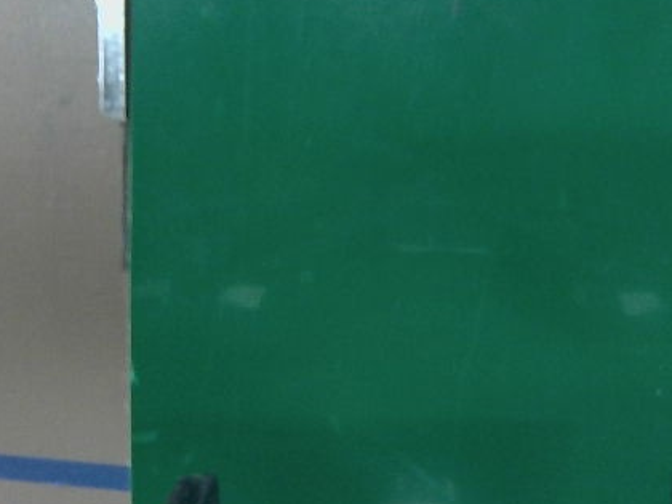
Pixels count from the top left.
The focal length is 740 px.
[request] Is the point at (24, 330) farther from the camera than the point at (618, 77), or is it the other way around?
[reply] The point at (24, 330).
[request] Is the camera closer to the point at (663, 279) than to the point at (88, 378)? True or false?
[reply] True.
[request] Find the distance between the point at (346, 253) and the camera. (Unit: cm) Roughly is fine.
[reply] 16 centimetres.
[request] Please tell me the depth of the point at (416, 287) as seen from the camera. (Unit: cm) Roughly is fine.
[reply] 16 centimetres.
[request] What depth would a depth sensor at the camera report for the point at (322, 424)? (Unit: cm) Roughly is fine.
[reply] 17 centimetres.
